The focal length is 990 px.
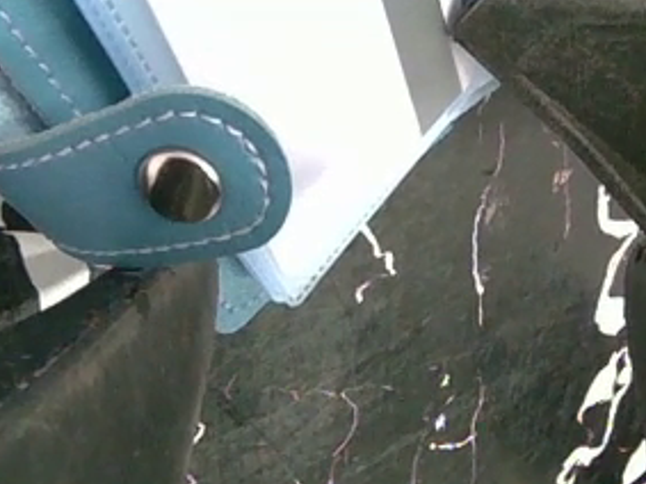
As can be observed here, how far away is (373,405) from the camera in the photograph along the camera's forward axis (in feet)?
0.730

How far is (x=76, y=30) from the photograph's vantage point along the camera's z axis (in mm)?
123

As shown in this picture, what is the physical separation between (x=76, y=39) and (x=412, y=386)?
0.427 ft

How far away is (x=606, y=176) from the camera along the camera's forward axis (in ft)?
0.547

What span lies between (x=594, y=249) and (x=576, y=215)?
0.67 inches

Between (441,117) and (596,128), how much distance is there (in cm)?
2.7

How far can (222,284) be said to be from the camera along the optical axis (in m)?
0.164

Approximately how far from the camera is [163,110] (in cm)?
10.6

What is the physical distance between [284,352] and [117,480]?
0.282 feet

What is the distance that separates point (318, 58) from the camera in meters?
0.148

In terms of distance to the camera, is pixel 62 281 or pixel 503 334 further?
pixel 503 334

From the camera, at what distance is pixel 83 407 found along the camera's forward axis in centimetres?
9.9

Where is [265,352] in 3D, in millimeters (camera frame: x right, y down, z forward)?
(-10, 20, 192)

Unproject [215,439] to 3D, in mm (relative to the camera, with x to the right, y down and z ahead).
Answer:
(-20, 37, 197)

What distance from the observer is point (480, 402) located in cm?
25.0

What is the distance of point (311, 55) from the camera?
146mm

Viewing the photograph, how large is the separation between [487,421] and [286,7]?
15.0 cm

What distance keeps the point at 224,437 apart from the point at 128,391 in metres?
0.087

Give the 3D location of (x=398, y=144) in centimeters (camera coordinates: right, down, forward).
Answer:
(1.3, -1.7, 16.9)
